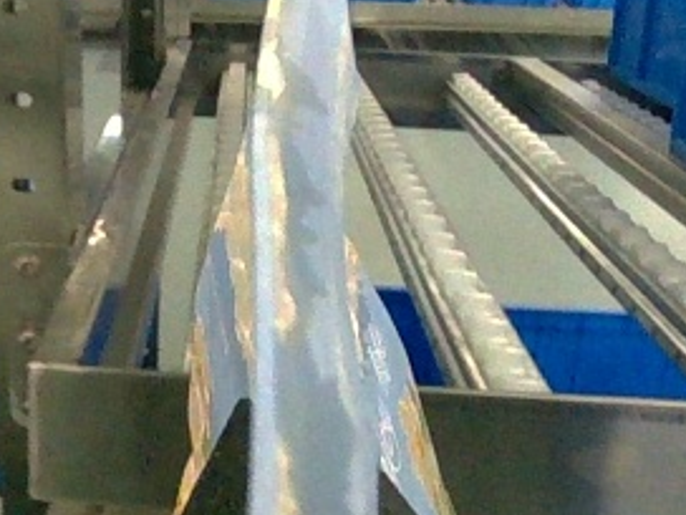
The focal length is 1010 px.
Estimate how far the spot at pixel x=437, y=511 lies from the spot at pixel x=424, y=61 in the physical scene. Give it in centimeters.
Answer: Roughly 120.6 cm
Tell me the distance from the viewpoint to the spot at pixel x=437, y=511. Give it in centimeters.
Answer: Roughly 14.3 cm
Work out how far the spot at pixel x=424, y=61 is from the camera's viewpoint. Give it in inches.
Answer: Roughly 51.6 in
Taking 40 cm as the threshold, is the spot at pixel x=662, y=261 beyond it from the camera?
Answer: Yes
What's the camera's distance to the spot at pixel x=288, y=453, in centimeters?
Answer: Roughly 8.3 cm
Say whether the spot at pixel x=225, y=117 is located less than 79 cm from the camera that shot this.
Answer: No
